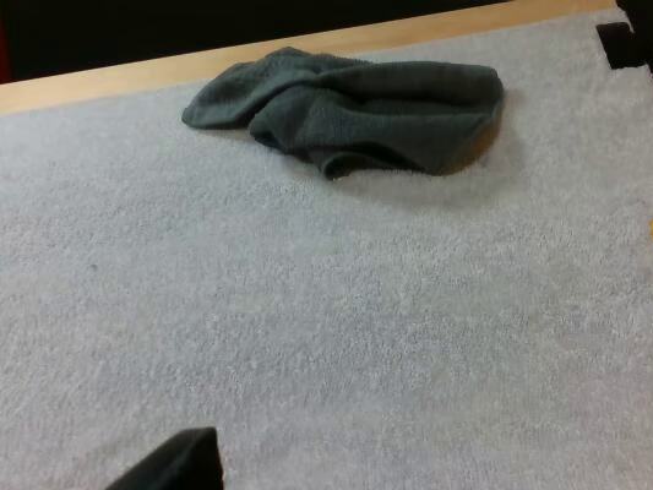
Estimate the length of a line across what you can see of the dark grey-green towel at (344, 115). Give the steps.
True size ≈ 24.6 cm
Edges: (192, 101), (495, 129)
Size in pixels = √((495 − 192)² + (129 − 101)²) = 304 px
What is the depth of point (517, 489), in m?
0.36
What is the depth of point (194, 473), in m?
0.10
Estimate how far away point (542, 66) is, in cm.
59.7
